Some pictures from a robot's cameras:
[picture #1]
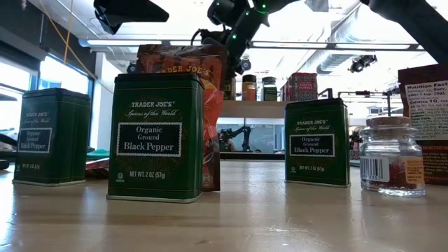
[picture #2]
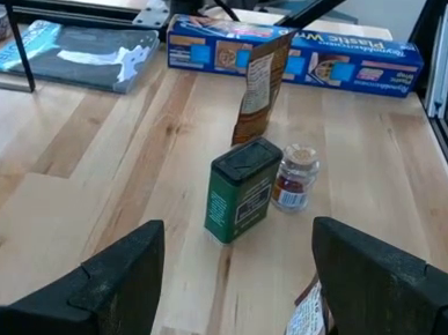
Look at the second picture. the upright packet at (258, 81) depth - 39 centimetres.
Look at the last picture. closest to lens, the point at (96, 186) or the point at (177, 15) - The point at (96, 186).
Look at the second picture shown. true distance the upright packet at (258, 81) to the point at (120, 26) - 33 centimetres.
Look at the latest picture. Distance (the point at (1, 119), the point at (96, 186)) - 17 centimetres.
